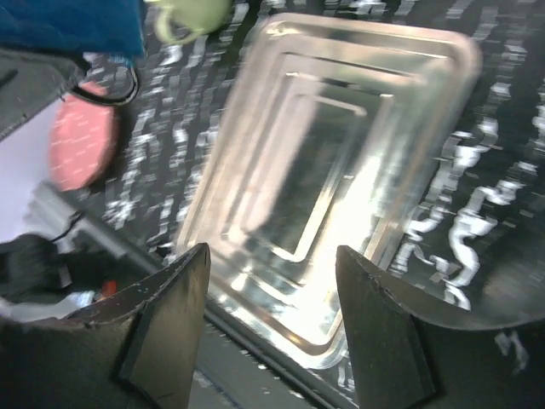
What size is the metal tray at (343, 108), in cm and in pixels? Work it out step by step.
Real span ≈ 35.8 cm
Edges: (243, 322), (381, 24)
Span in the image = √((381 − 243)² + (322 − 24)²) = 328 px
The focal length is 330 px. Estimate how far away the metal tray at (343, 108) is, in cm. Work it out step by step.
Depth = focal length × real span / span in the image = 330 × 35.8 / 328 = 36.0 cm
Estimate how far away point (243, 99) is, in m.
0.427
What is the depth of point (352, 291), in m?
0.114
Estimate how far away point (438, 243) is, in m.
0.295
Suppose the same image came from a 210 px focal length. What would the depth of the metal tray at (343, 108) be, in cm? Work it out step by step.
Depth = focal length × real span / span in the image = 210 × 35.8 / 328 = 22.9 cm
